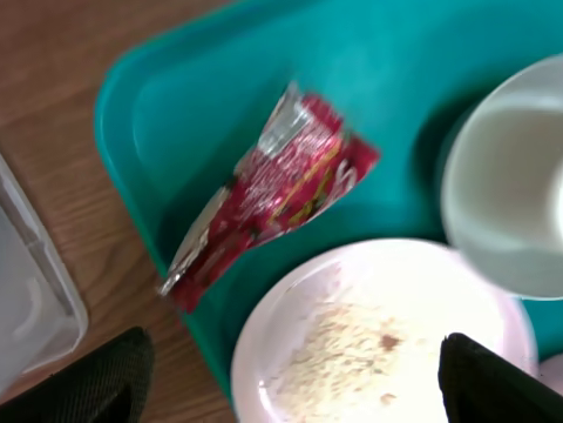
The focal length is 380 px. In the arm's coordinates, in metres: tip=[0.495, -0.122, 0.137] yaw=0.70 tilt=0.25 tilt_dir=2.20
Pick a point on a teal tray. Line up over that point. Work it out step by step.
Teal tray: at (392, 59)
Spot straight below the gripper: (293, 229)
Gap right in the picture ≈ 0.056 m
Gap up in the picture ≈ 0.093 m
Picture right, in the arm's axes = (cos(yaw), sin(yaw)) = (cos(0.70), sin(0.70)) = (0.765, 0.644)
Picture up, in the arm's axes = (-sin(yaw), cos(yaw)) = (-0.644, 0.765)
Move = gap right × picture right + gap up × picture up = 0.056 × (0.765, 0.644) + 0.093 × (-0.644, 0.765) = (-0.017, 0.107) m
Target = tip + move = (0.495, -0.122) + (-0.017, 0.107) = (0.478, -0.015) m
Distance to move = √((-0.017)² + 0.107²) = 0.108 m
Lined up already (within 0.02 m)? 0.108 ≥ 0.02, so no
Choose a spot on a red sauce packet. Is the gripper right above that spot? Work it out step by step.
Red sauce packet: at (272, 187)
Spot straight below the gripper: (293, 229)
Gap right in the picture ≈ -0.011 m
Gap up in the picture ≈ 0.022 m
Picture right, in the arm's axes = (cos(yaw), sin(yaw)) = (cos(0.70), sin(0.70)) = (0.765, 0.644)
Picture up, in the arm's axes = (-sin(yaw), cos(yaw)) = (-0.644, 0.765)
Move = gap right × picture right + gap up × picture up = -0.011 × (0.765, 0.644) + 0.022 × (-0.644, 0.765) = (-0.023, 0.010) m
Target = tip + move = (0.495, -0.122) + (-0.023, 0.010) = (0.472, -0.112) m
Distance to move = √((-0.023)² + 0.010²) = 0.025 m
Lined up (within 0.02 m)? 0.025 ≥ 0.02, so no
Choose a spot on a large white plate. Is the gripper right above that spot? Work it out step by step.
Large white plate: at (392, 293)
Spot straight below the gripper: (293, 229)
Gap right in the picture ≈ 0.060 m
Gap up in the picture ≈ -0.043 m
Picture right, in the arm's axes = (cos(yaw), sin(yaw)) = (cos(0.70), sin(0.70)) = (0.765, 0.644)
Picture up, in the arm's axes = (-sin(yaw), cos(yaw)) = (-0.644, 0.765)
Move = gap right × picture right + gap up × picture up = 0.060 × (0.765, 0.644) + (-0.043) × (-0.644, 0.765) = (0.074, 0.006) m
Target = tip + move = (0.495, -0.122) + (0.074, 0.006) = (0.569, -0.116) m
Distance to move = √(0.074² + 0.006²) = 0.074 m
Lined up (within 0.02 m)? 0.074 ≥ 0.02, so no
